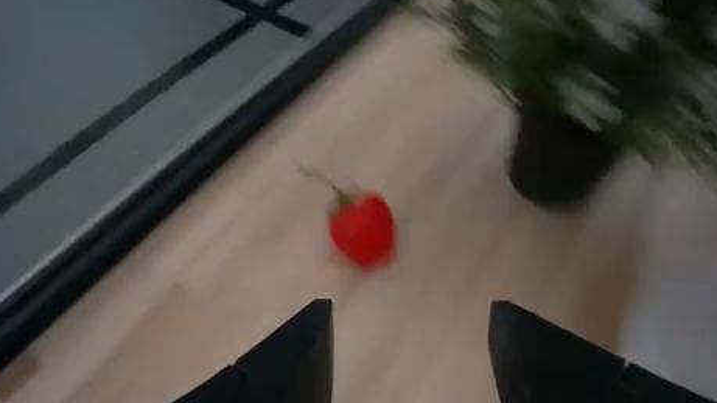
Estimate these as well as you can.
The distance from the gripper fingertips to the bushy green potted plant seen at (596, 63) is what? A rough figure will do.
7 inches.
